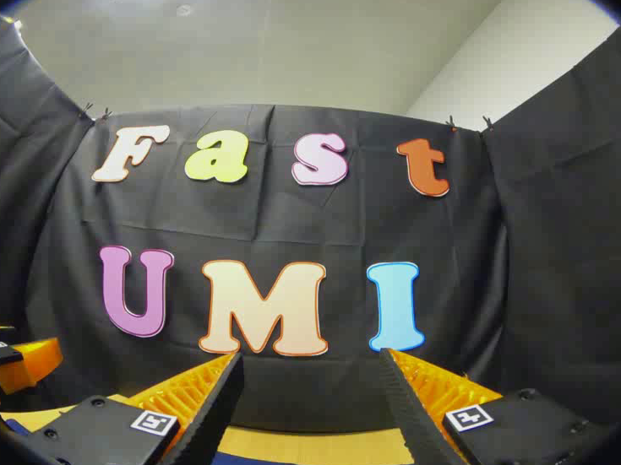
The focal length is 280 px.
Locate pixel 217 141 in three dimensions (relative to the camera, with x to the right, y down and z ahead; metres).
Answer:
(-0.310, -0.345, 0.819)

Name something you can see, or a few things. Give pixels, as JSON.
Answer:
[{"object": "cloth wall", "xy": [583, 201]}, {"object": "counter", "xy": [320, 447]}]

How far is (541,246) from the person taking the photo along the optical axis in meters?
0.653

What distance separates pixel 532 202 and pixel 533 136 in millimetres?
290

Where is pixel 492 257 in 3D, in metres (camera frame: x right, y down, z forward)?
(0.631, 0.100, 0.787)

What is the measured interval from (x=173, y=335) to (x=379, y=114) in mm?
1093

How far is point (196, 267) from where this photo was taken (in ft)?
2.204

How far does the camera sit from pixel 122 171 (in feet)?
2.484

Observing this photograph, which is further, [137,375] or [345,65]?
[345,65]

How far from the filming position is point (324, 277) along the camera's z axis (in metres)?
0.701

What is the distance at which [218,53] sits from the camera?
153.3 cm

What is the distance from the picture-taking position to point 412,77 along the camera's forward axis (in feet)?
5.568

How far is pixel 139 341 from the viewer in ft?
1.910

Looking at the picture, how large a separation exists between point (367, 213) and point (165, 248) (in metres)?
0.593

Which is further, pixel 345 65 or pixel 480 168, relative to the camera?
pixel 345 65

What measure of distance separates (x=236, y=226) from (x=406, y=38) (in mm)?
1867

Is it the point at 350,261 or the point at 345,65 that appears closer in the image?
the point at 350,261

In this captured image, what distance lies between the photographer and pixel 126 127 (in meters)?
0.846
